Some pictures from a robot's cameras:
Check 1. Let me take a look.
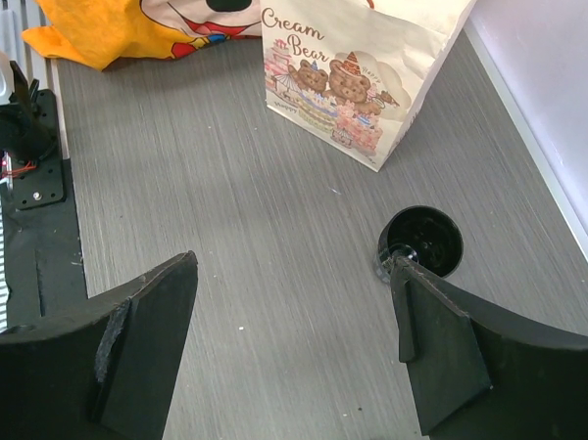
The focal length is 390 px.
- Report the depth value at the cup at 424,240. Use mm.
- I'd say 489 mm.
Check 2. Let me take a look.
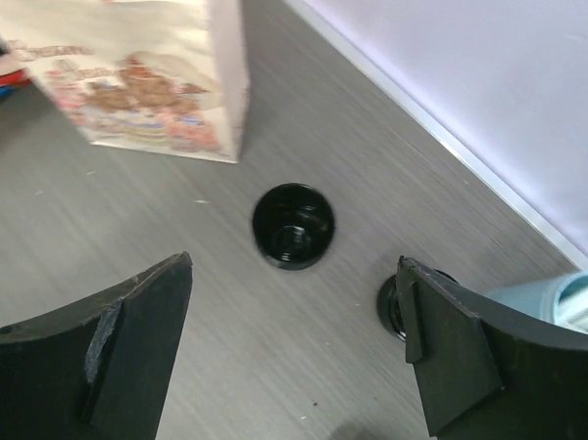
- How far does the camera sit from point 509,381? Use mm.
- Approximately 69 mm.
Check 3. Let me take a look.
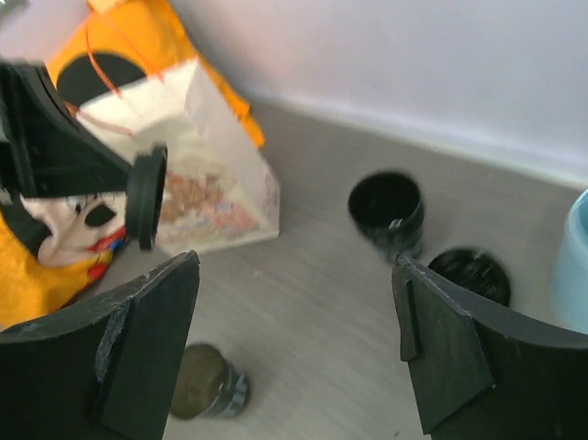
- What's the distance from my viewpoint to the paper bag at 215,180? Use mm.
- 539 mm or so.
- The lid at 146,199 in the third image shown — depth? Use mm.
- It's 275 mm away.
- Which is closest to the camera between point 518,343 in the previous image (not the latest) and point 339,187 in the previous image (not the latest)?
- Point 518,343 in the previous image (not the latest) sits closer.
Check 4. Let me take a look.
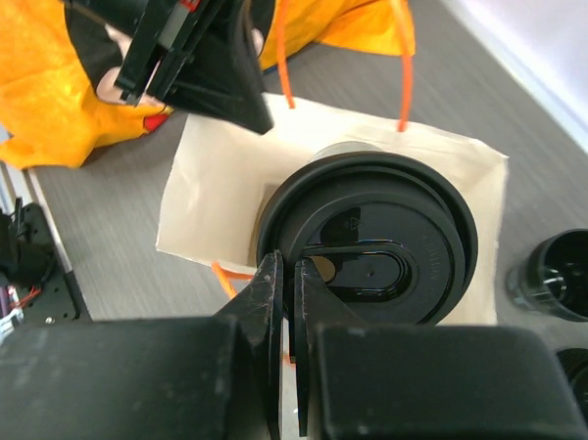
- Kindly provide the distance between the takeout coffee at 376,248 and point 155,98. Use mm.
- Looks like 176 mm.
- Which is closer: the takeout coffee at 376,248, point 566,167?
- The takeout coffee at 376,248 is closer.
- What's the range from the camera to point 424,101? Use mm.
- About 567 mm from the camera.
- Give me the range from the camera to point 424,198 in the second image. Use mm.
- Depth: 552 mm.
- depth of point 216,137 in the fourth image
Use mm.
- It's about 289 mm away.
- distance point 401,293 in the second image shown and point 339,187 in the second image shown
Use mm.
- I'd say 416 mm.
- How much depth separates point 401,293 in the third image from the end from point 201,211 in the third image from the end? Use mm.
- It's 389 mm deeper.
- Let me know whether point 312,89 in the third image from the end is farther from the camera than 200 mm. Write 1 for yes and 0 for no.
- 1
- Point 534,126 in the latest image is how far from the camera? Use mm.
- Its depth is about 536 mm.
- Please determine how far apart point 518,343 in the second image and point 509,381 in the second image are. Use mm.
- Just about 8 mm.
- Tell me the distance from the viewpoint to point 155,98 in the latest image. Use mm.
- I'd say 238 mm.
